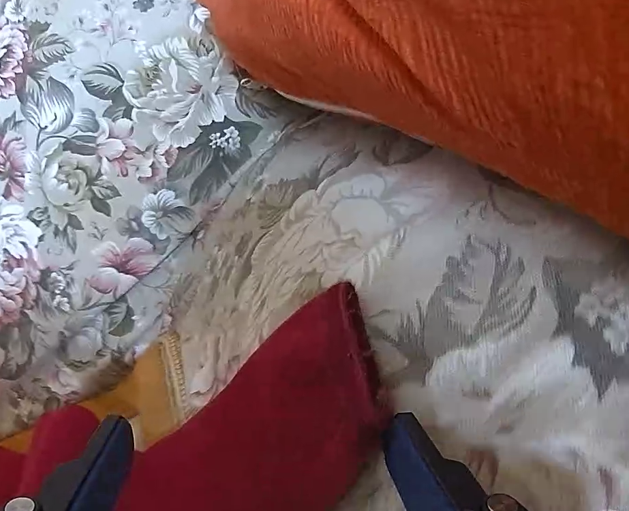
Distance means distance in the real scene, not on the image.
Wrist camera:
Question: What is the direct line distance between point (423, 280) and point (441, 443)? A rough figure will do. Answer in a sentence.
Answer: In the real scene, point (423, 280) and point (441, 443) are separated by 7 centimetres, point to point.

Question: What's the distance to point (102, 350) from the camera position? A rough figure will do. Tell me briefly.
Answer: The depth at point (102, 350) is 35 centimetres.

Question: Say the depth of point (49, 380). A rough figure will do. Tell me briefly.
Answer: Looking through the camera, point (49, 380) is about 34 centimetres away.

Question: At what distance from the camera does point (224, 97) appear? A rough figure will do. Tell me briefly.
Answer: Point (224, 97) appears at a camera distance of 35 centimetres.

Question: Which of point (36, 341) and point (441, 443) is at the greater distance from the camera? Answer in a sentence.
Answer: Of point (36, 341) and point (441, 443), the more remote from the camera is point (36, 341).

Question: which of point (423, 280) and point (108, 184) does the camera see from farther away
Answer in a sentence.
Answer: As for point (423, 280) and point (108, 184), the farther away is point (108, 184).

